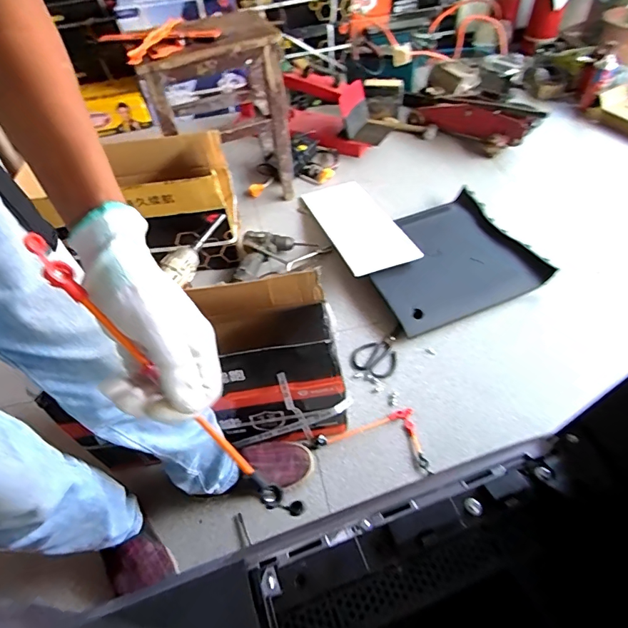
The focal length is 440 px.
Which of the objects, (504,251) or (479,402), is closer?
(479,402)

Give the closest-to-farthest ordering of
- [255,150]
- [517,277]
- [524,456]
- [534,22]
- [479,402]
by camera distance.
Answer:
[524,456], [479,402], [517,277], [255,150], [534,22]

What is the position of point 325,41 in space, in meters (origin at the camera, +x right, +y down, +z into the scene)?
(0.047, -1.167, 1.895)

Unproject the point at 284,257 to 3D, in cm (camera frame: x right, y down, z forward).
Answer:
(-8.1, -15.3, 121.5)

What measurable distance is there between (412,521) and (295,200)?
1.108 m

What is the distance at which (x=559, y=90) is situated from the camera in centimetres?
160.5

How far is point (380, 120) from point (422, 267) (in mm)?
816

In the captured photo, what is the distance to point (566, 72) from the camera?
1.632 metres

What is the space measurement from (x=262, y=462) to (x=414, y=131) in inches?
51.23

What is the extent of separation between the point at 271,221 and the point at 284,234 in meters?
0.095

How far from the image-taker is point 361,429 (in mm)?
903

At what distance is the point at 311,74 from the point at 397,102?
1.142ft

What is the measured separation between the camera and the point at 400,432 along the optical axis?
89.2 cm

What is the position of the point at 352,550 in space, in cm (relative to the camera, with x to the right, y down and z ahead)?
(4.0, 24.5, 45.8)

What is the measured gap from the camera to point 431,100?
157.7 cm

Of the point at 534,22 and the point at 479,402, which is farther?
the point at 534,22

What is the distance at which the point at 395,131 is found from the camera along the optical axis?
1601mm

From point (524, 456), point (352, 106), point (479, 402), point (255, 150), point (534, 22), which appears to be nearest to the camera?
point (524, 456)

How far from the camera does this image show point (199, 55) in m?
1.051

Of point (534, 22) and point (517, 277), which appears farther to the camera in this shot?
point (534, 22)

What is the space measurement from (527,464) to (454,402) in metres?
0.415

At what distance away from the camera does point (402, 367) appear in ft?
3.233

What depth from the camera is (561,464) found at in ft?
1.634
